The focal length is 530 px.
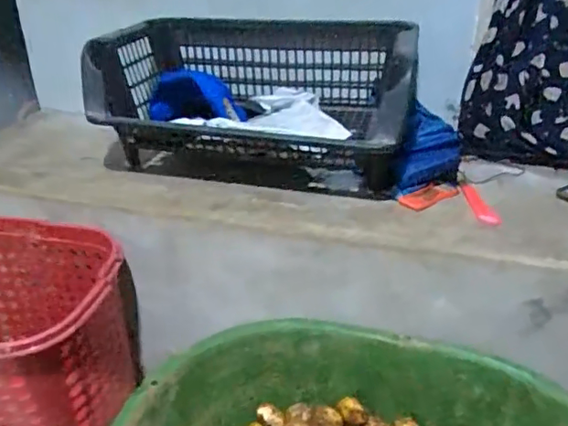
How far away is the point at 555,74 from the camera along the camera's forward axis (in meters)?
1.02

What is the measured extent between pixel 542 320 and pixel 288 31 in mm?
786

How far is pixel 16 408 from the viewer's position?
0.86 meters

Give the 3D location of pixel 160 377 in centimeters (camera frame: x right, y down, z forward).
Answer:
(-19.0, 25.2, 82.1)

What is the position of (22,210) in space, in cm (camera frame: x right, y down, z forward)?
(-50.6, -0.4, 103.2)

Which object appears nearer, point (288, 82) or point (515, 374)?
point (515, 374)

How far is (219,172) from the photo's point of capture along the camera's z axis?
104.8 cm

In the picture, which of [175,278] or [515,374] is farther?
[175,278]

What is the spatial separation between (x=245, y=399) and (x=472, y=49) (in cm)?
80.0

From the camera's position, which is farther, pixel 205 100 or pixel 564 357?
pixel 205 100

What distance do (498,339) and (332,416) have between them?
0.30 meters

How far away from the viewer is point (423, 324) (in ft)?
2.95

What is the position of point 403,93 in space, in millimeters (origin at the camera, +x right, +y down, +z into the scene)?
(200, -199, 892)

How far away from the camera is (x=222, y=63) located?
4.050ft

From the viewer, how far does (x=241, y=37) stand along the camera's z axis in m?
1.21

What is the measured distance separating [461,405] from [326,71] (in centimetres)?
73.0

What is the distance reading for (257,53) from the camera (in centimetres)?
120.4

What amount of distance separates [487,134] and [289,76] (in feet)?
1.47

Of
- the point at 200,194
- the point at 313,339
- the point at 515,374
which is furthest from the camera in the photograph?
the point at 200,194

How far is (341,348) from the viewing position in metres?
0.90

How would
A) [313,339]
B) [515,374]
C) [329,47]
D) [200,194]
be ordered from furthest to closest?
1. [329,47]
2. [200,194]
3. [313,339]
4. [515,374]

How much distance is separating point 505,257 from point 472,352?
16.1 centimetres

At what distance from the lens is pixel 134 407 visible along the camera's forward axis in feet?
2.48
